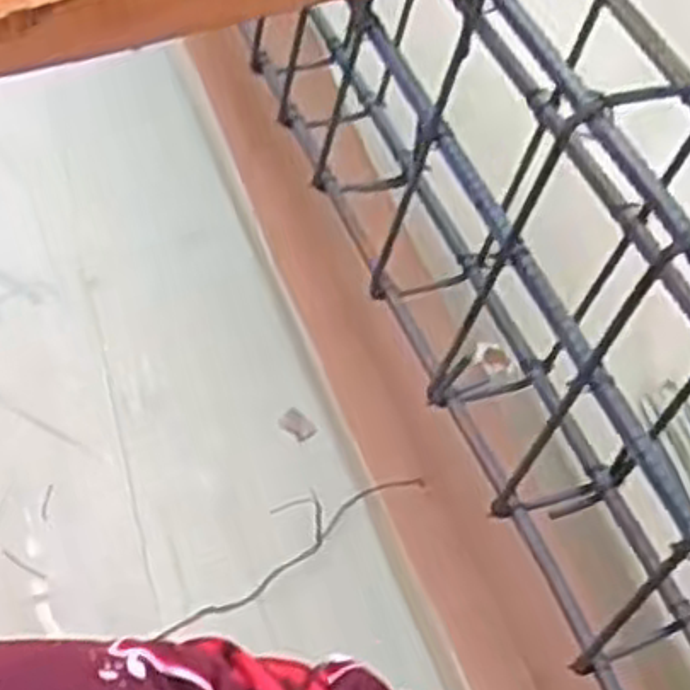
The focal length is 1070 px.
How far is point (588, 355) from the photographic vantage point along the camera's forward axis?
2.102 ft

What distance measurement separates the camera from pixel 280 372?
0.919 meters

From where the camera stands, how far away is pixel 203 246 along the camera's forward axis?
96.8 centimetres

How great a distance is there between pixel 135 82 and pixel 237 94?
11.35 inches

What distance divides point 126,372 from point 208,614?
0.227m

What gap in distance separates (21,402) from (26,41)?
0.924 feet

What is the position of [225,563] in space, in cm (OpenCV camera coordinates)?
(-9.0, 16.4, 78.6)

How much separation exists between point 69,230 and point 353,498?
1.187ft

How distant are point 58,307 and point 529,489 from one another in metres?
0.423

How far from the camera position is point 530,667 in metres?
0.985

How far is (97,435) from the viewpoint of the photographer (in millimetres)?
836

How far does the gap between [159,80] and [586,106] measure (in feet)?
2.007

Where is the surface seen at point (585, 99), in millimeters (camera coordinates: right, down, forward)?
(125, -129, 611)

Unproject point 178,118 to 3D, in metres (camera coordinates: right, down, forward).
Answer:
(-0.169, -0.225, 1.077)

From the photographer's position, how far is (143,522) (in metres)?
0.794

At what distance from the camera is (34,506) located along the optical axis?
786 mm

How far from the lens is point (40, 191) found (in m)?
0.987

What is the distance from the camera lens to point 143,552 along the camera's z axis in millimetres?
781
